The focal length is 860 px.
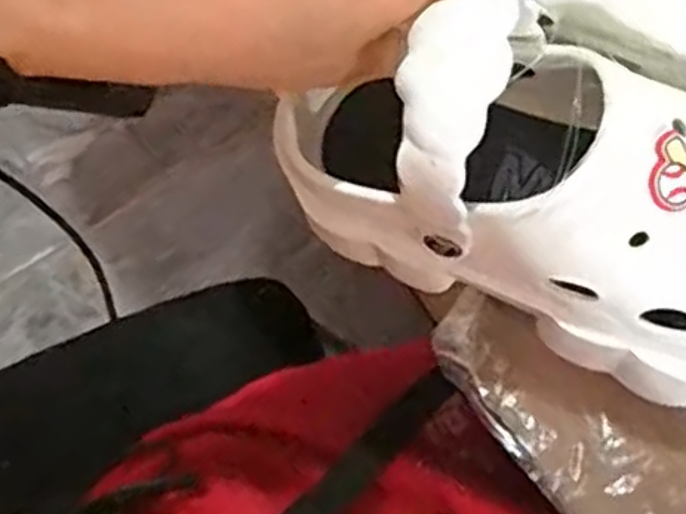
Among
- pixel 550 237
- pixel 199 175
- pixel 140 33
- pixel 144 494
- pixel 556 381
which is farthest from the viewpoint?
pixel 199 175

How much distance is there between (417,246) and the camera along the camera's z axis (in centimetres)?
34.7

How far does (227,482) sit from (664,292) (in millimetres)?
280

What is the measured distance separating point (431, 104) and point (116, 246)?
100.0cm

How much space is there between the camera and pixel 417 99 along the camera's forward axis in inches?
11.40

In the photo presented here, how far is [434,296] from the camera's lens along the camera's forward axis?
396 mm

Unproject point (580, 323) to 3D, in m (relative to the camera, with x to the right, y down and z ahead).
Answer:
(0.096, 0.027, 0.345)

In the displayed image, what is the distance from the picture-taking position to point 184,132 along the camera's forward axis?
1226 mm

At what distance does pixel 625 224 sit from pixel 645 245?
1.4 centimetres

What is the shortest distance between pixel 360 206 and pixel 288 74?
0.214 feet

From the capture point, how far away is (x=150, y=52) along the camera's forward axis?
283 millimetres

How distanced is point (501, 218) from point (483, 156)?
2.58 inches

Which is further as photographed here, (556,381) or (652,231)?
(556,381)

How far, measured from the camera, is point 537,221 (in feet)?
1.021

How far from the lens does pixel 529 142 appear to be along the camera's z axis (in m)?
0.370

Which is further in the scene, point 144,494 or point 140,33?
point 144,494

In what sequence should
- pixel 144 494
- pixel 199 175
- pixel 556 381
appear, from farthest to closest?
pixel 199 175, pixel 144 494, pixel 556 381

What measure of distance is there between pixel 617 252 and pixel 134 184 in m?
1.003

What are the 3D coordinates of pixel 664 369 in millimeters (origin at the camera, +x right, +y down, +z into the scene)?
(133, 47, 347)

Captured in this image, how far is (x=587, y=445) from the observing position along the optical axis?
382 millimetres

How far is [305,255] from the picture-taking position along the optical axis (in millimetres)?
1183

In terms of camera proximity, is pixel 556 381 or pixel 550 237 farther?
pixel 556 381

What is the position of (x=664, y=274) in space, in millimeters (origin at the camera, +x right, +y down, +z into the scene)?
(125, 8, 323)
